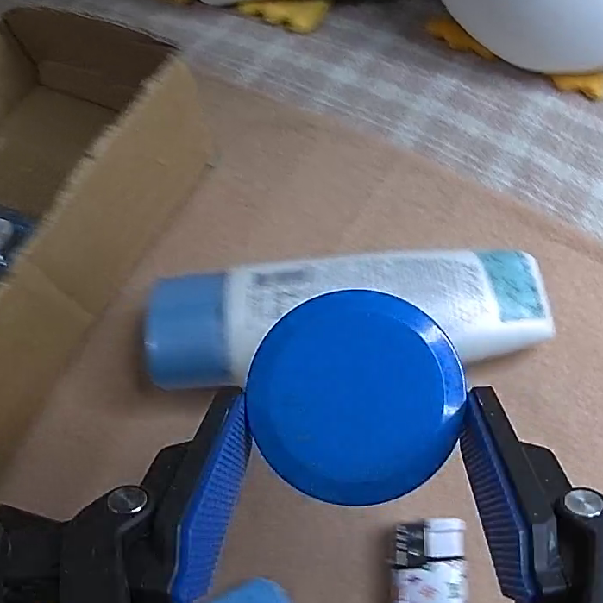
Input: Pushed sideways the long way to the frame's border, which border does the cardboard box at (71, 120) hit, left or right?
Output: right
Input: To push the white tube toward the blue cap at (353, 388), should I put my hand on the right or left side of the white tube, as seen from the camera?
Output: left
Input: Suppose a toy car drives from the patterned lighter straight to the photo's left side. Does it have to cross the middle of the photo?
Output: yes
Input: To get the white tube sliding away from the blue cap at (353, 388), which side of it do I hit, left or right, camera view?
Output: right
Input: Making a collage where they overlap and the real depth order is kept, which of the white tube or the blue cap at (353, 388) goes behind?
Output: the white tube
Input: Cutting away the image from the top down, is the white tube gone before the patterned lighter?
Output: yes
